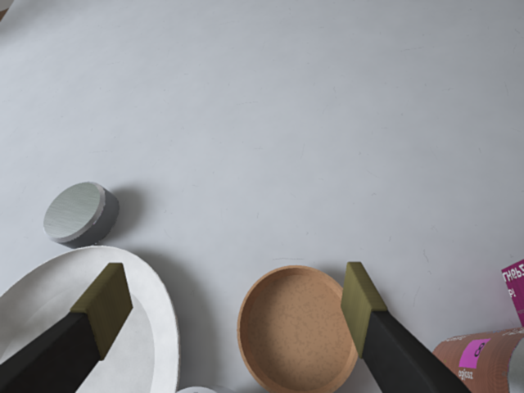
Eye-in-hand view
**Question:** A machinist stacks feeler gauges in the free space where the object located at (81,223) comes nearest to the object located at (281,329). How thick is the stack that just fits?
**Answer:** ~206 mm

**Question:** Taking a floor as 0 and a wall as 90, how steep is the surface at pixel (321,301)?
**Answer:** ~0 degrees

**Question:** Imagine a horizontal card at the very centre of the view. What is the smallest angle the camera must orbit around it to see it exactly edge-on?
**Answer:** ~58 degrees

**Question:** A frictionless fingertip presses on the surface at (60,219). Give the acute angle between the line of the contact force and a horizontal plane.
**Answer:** ~90 degrees

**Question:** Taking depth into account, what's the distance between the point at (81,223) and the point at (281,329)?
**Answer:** ~259 mm

